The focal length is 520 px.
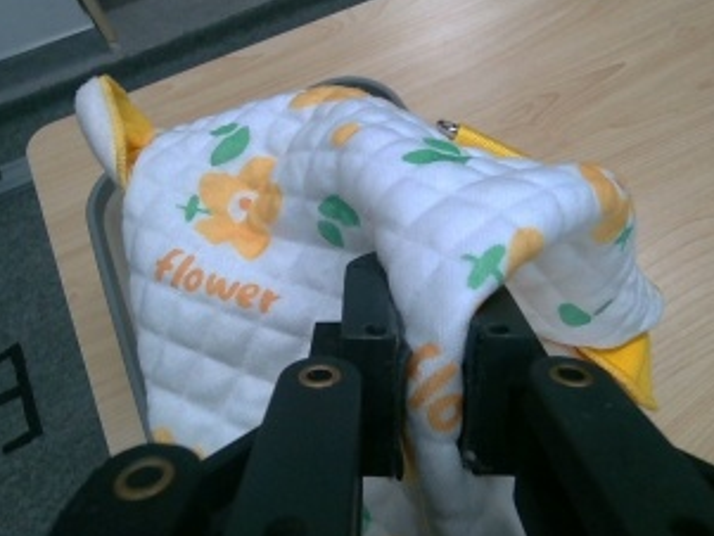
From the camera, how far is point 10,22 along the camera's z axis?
119.7 centimetres

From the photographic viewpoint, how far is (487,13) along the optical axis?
0.47m

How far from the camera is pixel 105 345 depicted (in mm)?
349

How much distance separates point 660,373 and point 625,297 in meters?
0.23

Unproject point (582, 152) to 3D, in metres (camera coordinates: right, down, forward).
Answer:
(0.176, -0.090, 0.399)

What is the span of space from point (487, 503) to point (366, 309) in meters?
0.04

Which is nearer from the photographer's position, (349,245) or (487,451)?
(487,451)

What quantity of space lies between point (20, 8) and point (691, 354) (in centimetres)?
146.6

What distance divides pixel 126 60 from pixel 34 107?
0.25 m

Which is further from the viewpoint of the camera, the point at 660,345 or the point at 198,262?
the point at 660,345

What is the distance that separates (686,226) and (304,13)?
125.1 cm

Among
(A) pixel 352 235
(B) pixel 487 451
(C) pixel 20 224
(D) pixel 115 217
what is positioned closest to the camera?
(B) pixel 487 451

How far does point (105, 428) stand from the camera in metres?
0.32

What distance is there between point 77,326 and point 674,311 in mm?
405

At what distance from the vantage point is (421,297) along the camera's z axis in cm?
8.3

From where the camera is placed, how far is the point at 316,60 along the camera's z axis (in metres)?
0.46

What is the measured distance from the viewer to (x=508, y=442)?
7.9cm

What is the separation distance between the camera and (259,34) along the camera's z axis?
1331 millimetres

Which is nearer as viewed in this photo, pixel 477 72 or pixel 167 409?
pixel 167 409

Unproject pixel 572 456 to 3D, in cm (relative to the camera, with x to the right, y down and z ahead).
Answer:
(2.4, 2.1, 5.8)

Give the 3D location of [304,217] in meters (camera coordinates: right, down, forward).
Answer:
(-0.012, -0.012, 0.120)

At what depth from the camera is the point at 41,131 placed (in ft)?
1.44

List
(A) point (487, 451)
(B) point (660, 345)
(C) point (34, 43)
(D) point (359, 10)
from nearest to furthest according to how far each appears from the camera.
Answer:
(A) point (487, 451), (B) point (660, 345), (D) point (359, 10), (C) point (34, 43)
